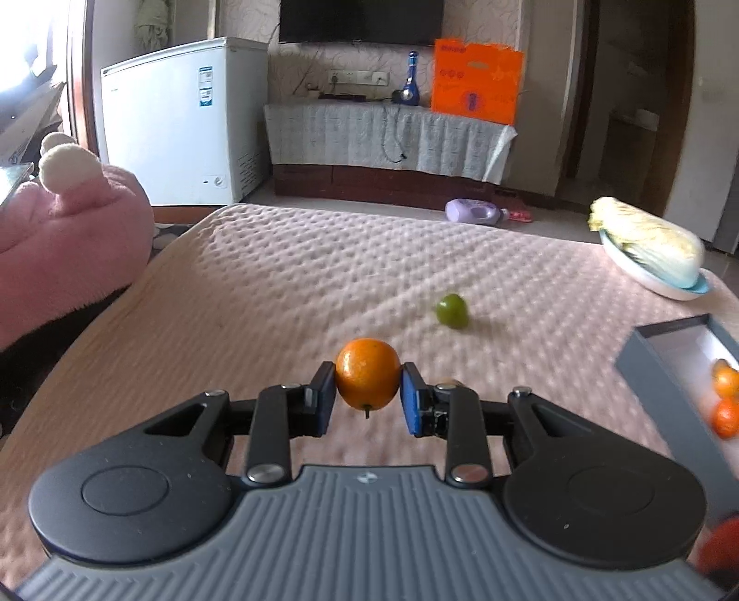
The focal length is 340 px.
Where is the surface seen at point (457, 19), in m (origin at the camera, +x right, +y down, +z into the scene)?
(0.497, -1.526, 1.455)

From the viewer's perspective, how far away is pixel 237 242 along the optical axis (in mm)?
379

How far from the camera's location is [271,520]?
4.7 cm

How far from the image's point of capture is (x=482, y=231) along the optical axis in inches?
17.46

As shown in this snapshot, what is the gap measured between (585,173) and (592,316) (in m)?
3.452

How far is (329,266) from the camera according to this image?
352 millimetres

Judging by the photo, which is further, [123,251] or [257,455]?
[123,251]

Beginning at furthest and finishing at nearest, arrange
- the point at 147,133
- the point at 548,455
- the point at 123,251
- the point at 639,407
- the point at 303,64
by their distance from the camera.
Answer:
the point at 303,64 → the point at 147,133 → the point at 123,251 → the point at 639,407 → the point at 548,455

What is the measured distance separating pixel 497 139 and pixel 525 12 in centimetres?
93.0

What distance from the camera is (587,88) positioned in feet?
7.799

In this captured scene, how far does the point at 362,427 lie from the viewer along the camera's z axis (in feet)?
0.652

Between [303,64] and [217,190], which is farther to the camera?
[303,64]

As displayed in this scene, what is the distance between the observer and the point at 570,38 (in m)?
1.359

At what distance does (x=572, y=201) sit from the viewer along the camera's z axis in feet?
7.072

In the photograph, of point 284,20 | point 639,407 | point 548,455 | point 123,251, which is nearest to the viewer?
point 548,455

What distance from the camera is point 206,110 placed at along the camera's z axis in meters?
1.308

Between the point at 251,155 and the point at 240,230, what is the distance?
59.05 inches

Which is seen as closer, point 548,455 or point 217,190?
point 548,455

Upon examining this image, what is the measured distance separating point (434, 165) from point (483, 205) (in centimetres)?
30.9

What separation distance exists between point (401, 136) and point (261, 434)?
1.644 metres

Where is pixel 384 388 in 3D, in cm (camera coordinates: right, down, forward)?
(0.6, 4.0, 13.6)

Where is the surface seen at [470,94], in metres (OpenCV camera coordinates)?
(0.474, -0.910, 1.373)

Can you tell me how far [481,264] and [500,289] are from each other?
0.157 ft
